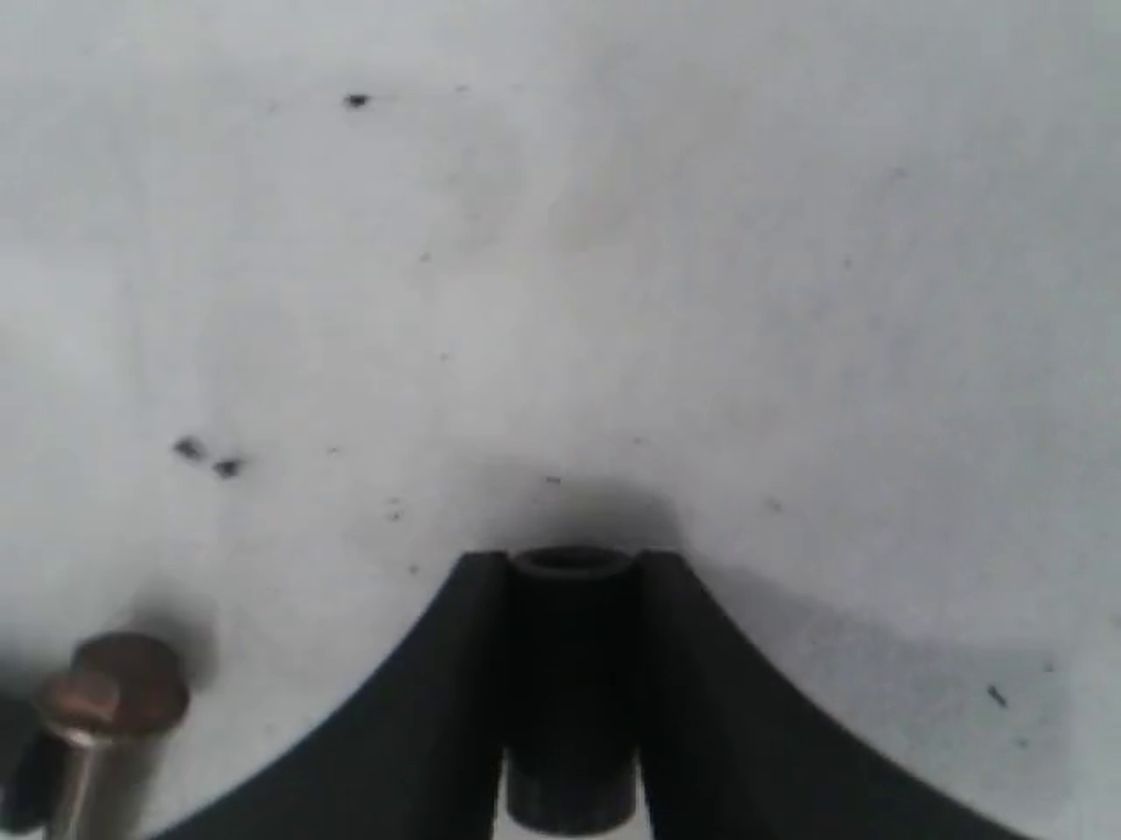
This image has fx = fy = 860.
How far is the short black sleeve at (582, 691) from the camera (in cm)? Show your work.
True size ~ 1.5 cm
Edges: (513, 690), (632, 692)
Size in pixels = sqrt((632 - 513)**2 + (692 - 690)**2) = 119 px
Distance from the camera = focal length * true size / size in pixels = 860 * 1.5 / 119 = 10.8 cm
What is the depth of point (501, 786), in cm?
11.1
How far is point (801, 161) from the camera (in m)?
0.115
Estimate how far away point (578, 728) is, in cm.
10.4
